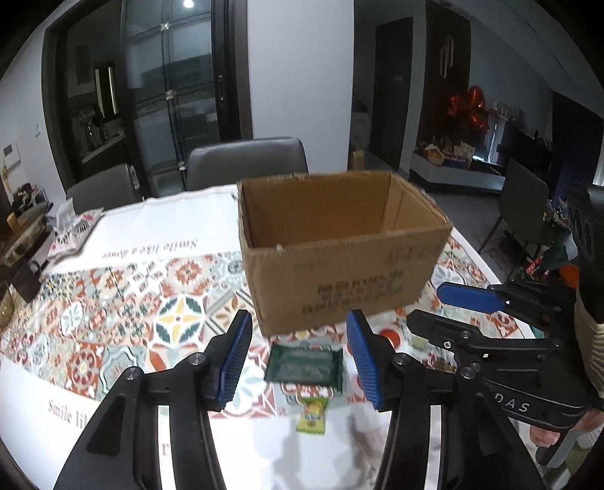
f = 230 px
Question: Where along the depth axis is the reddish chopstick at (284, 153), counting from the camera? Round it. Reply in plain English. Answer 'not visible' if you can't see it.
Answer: not visible

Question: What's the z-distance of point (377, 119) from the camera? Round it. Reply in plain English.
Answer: Maybe 283 cm.

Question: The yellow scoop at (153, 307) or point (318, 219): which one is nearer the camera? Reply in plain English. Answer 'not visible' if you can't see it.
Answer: not visible

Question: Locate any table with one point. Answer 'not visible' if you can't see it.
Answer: (181, 222)

